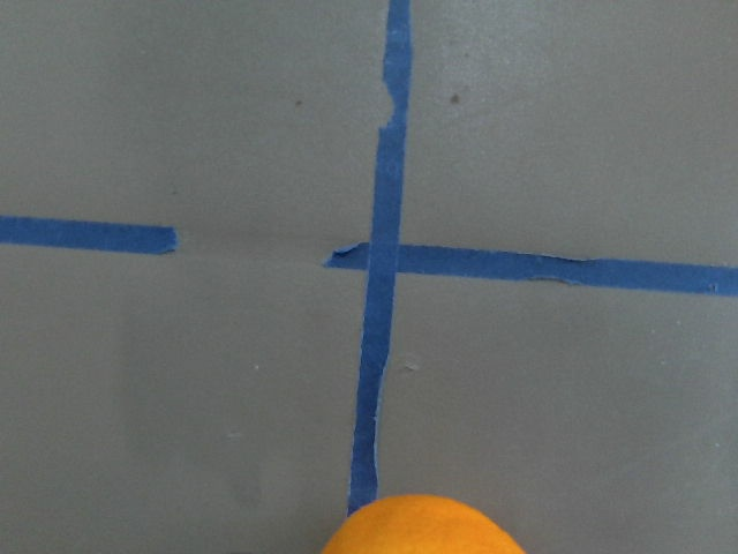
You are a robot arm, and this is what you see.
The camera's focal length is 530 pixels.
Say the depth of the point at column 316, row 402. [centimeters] 18.2
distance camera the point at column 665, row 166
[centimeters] 18.5
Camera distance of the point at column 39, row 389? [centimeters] 18.5
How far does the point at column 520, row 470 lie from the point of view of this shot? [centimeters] 18.0
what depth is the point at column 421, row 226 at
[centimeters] 18.5
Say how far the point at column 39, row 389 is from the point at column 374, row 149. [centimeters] 14.3
